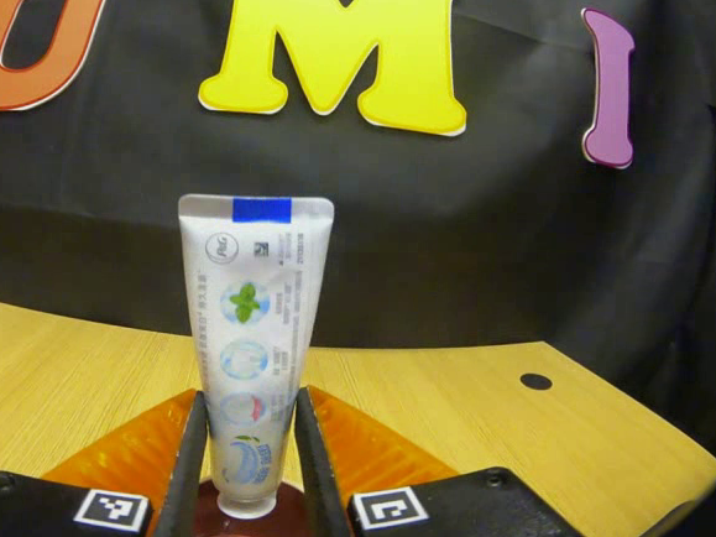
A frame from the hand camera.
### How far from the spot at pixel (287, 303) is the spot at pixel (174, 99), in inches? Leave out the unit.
16.1

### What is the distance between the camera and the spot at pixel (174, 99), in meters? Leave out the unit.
0.386

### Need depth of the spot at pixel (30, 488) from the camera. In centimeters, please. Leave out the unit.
5.4

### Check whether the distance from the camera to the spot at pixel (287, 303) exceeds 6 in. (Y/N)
N.

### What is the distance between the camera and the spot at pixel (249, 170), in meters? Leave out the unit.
0.426

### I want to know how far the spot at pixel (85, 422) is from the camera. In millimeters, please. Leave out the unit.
261

